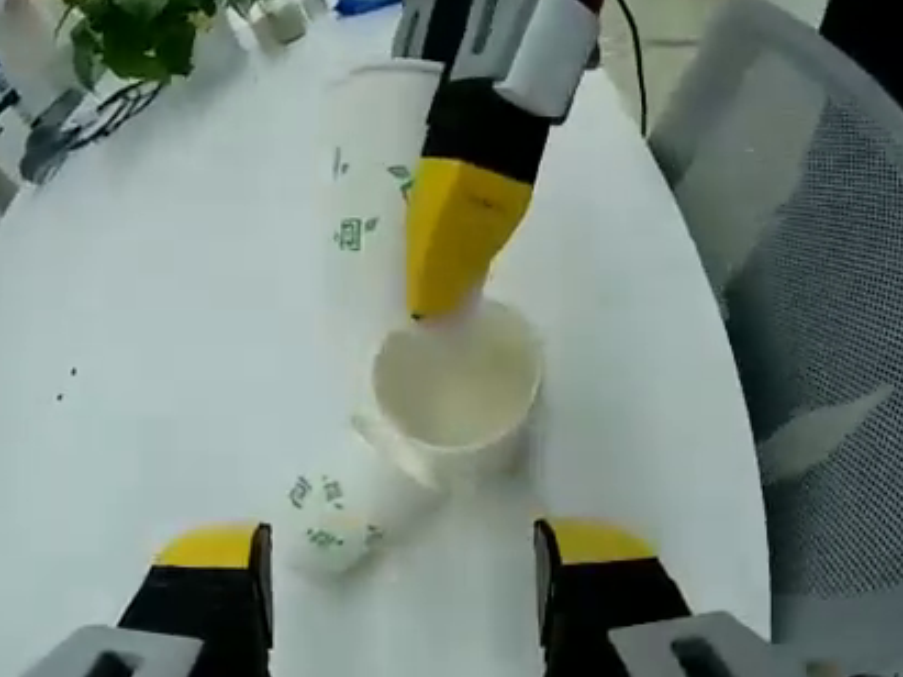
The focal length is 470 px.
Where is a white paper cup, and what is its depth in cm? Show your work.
Location: (455, 385)
Edge pixels: (378, 413), (541, 377)
Apparent size = √((541 − 378)² + (413 − 377)²) = 167 px
Physical size ≈ 7.0 cm
Distance from the camera = focal length × physical size ÷ apparent size = 470 × 7.0 ÷ 167 = 19.7 cm
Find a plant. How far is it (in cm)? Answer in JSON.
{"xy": [148, 3], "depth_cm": 49.2}
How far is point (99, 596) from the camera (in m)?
0.27
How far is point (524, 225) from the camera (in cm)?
35.0
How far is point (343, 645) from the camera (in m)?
0.23
